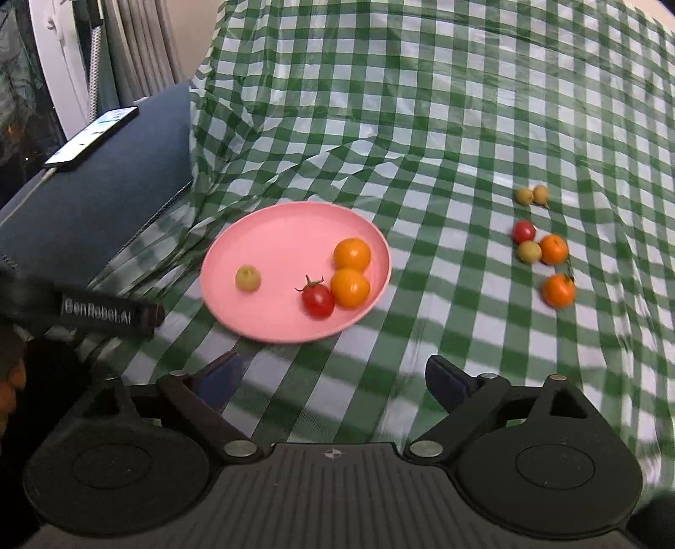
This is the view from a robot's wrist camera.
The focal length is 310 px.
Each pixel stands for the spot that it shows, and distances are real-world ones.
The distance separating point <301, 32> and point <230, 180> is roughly 0.343 m.
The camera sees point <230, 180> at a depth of 0.454 m.
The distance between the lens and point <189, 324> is 0.298 m.
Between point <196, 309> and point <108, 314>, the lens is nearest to point <108, 314>.
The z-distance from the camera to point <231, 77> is 0.474 m.
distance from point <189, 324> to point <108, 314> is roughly 0.180 m
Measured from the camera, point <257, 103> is 0.501 m away.
